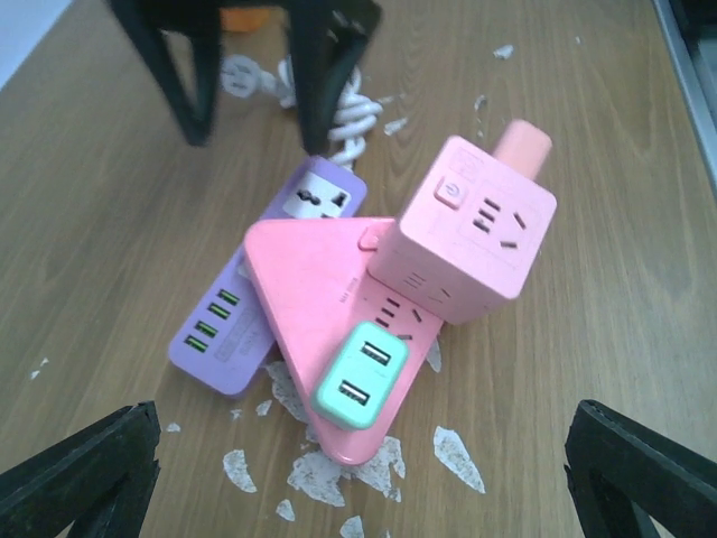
Input: What is the maximum extent of the plug seen at (350, 397), in centimetres? A rough figure will do. Don't use digits.
Output: Four centimetres.
Input: would the plug seen at (350, 397) be more than 4 centimetres across
Output: No.
Input: how far away is the plug seen at (350, 397) from the camera in this shot
(Unit: centimetres) A rough figure will do. Don't use digits.
Output: Seventeen centimetres.
